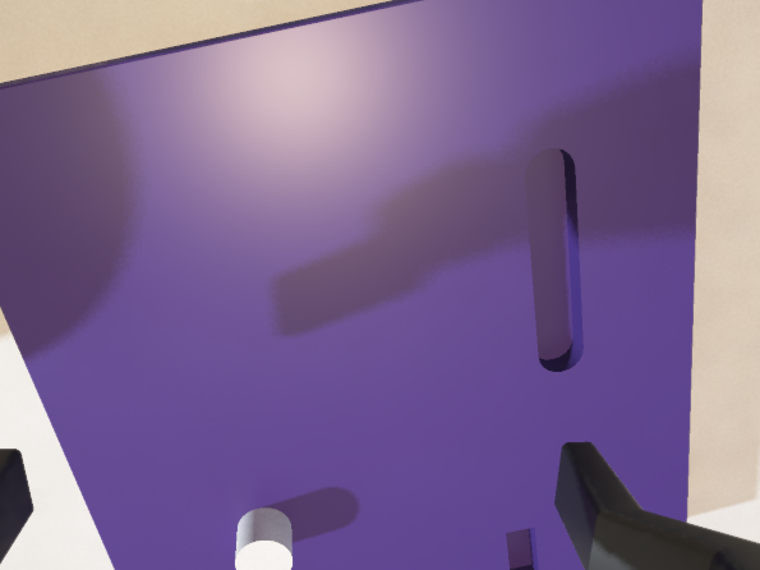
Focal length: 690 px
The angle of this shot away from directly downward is 24 degrees.
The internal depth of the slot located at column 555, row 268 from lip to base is 7 millimeters.
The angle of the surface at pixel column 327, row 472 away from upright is 90 degrees.
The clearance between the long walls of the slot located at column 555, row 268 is 12 millimeters.
